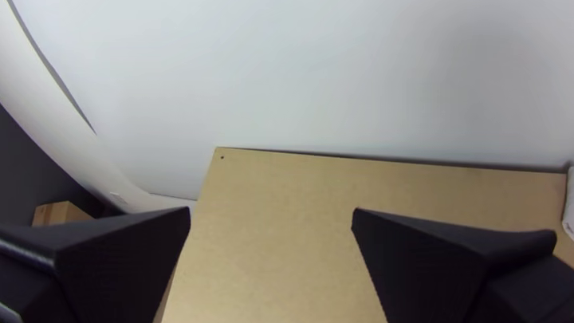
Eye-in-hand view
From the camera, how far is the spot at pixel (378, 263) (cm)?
It's 8.9 cm away.
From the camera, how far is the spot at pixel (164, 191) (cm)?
It's 92.8 cm away.
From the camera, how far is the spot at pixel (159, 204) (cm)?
It's 105.4 cm away.
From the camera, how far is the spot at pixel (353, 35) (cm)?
It's 35.8 cm away.
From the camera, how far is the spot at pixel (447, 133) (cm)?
It's 49.5 cm away.
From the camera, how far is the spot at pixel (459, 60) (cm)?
It's 35.4 cm away.
